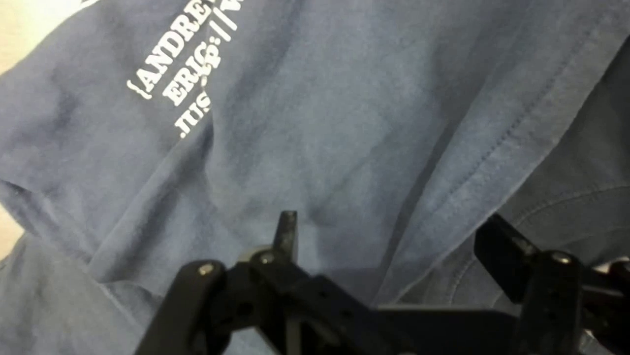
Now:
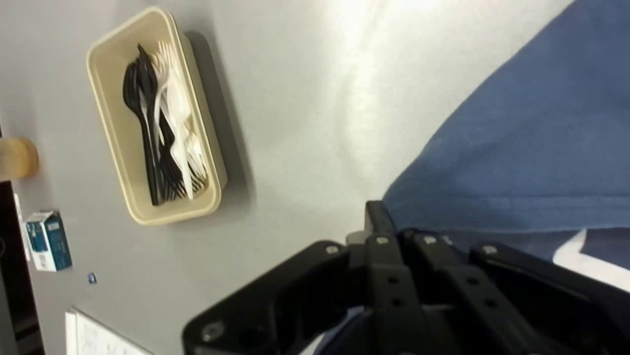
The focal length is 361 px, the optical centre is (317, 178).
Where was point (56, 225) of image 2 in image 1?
out of view
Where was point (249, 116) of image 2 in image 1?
out of view
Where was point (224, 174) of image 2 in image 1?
out of view
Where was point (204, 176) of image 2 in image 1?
out of view
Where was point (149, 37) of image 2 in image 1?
out of view
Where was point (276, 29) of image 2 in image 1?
out of view
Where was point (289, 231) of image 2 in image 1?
out of view
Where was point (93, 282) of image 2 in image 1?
out of view
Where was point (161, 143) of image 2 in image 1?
out of view
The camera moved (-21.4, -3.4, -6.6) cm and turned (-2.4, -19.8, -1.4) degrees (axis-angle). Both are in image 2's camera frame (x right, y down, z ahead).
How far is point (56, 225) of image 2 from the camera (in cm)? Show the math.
Same point in image 1: out of view, so can't triangulate
Estimated depth ≈ 59.9 cm
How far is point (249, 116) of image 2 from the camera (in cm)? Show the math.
Same point in image 1: out of view, so can't triangulate
Estimated depth ≈ 40.0 cm
